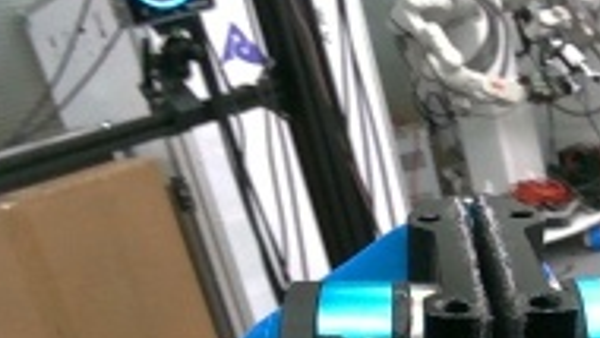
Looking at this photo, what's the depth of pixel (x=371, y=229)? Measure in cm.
Maybe 133.6 centimeters.
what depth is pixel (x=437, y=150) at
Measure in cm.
Somewhere near 313.2 centimeters.
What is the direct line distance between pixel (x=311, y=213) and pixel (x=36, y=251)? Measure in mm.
Approximately 684 millimeters.
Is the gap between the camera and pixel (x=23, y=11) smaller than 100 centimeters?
no
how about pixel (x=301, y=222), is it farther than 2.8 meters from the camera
no
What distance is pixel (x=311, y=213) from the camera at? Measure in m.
Pixel (x=311, y=213) sits about 1.476 meters away.
